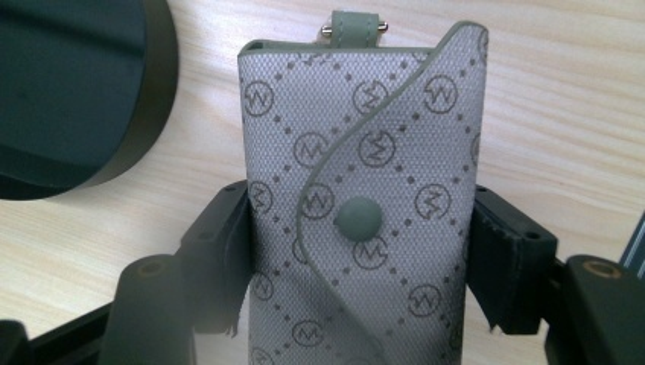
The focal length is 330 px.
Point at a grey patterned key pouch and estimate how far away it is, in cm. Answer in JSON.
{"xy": [361, 111], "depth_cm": 6.5}
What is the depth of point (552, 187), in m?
0.175
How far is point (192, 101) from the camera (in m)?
0.180
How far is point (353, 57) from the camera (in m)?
0.065
